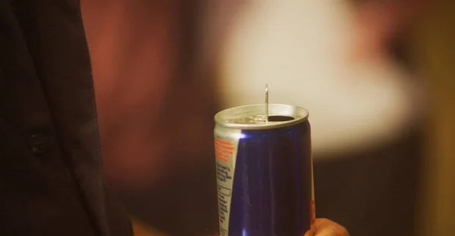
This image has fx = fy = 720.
Looking through the camera, the can opening is about 42.1 centimeters away.
The silver can lid lies at roughly 42.7 centimeters from the camera.
A string stretched from the silver can lid at (261,116) to the can opening at (280,118) would measure 1.2 centimeters.
The actual length of the silver can lid is close to 5.5 centimeters.
